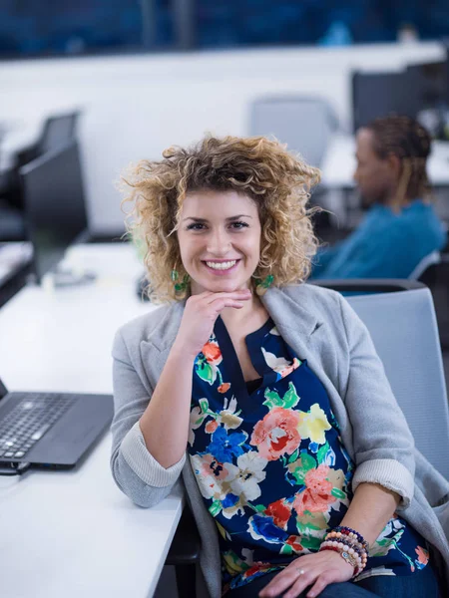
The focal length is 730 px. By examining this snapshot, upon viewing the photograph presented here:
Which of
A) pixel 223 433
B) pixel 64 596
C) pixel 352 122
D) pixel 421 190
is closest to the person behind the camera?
pixel 64 596

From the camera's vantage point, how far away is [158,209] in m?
1.42

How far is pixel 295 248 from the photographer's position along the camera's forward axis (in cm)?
147

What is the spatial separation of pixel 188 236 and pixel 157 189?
14 cm

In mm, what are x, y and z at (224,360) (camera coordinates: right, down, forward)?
(1, 115, 1363)

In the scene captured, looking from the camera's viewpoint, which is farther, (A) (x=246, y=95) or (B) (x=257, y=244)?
(A) (x=246, y=95)

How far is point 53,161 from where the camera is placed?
2.33m

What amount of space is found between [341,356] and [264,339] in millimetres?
150

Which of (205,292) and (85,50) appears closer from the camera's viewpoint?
(205,292)

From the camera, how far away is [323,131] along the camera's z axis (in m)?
4.38

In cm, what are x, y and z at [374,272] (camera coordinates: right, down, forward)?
(49, -9, 236)

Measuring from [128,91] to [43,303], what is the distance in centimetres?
336

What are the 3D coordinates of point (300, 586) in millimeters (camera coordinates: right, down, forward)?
(124, 469, 1188)

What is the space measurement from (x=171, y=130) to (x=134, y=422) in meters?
4.29

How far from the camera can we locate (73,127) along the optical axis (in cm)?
456

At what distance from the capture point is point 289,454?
1308mm

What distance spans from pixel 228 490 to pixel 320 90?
4.32 meters

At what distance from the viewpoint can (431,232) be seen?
233 centimetres

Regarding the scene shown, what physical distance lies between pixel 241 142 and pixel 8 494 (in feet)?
2.57

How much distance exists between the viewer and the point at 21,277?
2.62m

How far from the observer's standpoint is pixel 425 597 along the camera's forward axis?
1.29 metres

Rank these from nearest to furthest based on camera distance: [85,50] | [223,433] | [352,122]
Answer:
[223,433], [352,122], [85,50]

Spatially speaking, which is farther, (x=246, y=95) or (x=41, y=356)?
(x=246, y=95)
